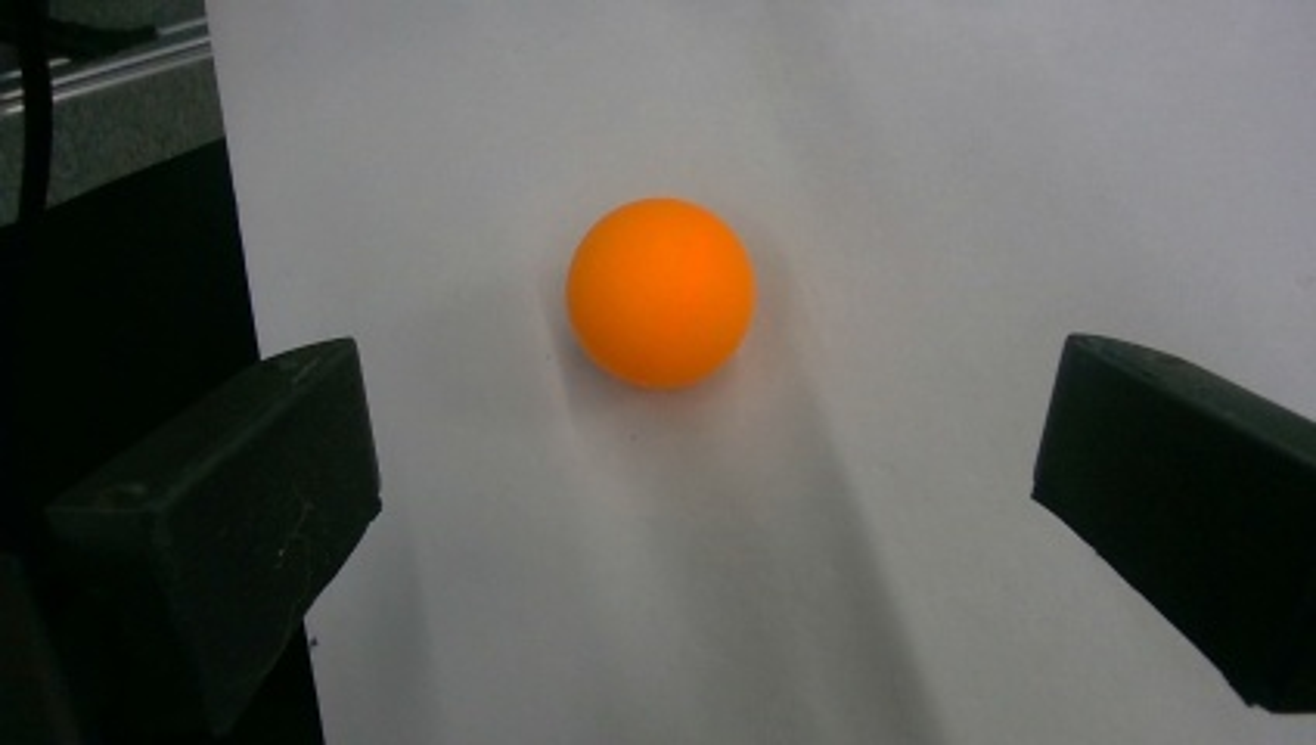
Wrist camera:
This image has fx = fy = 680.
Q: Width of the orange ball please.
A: 38 mm
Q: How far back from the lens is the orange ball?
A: 131 mm
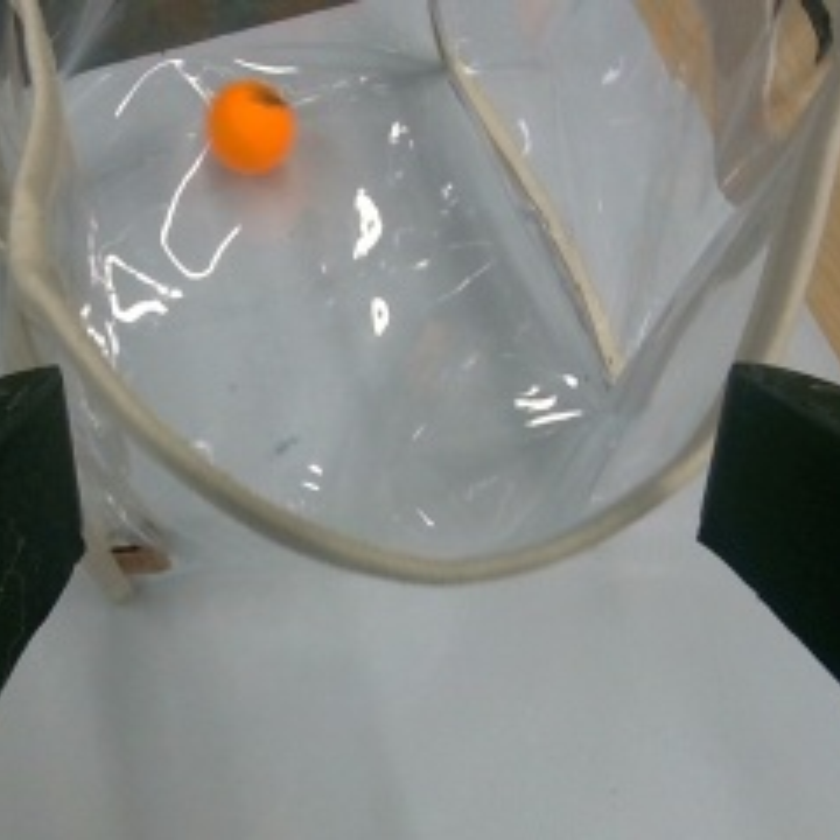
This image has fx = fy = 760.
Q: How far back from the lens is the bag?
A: 346 mm
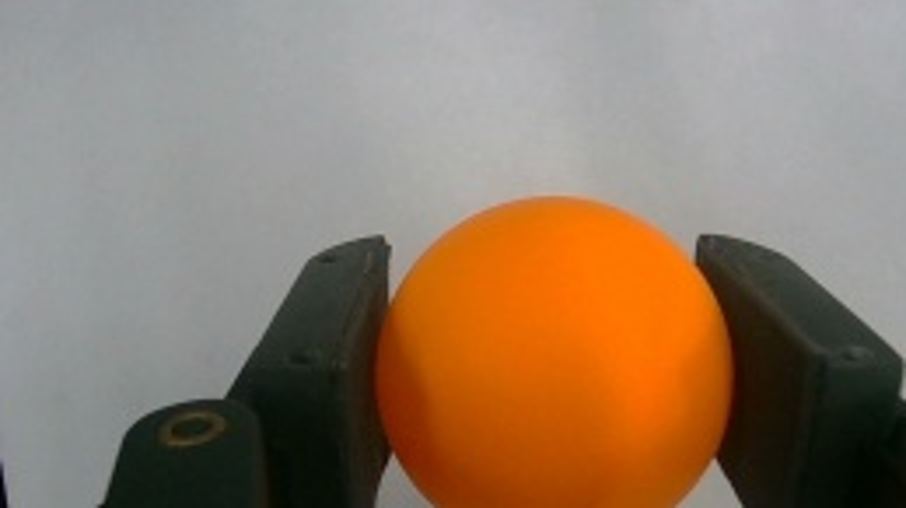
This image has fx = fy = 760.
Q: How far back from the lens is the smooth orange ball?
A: 84 mm
